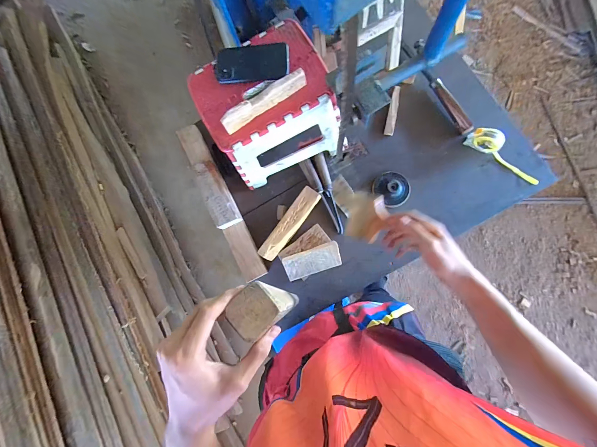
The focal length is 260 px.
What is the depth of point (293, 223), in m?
0.646
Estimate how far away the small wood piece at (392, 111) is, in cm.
70.2
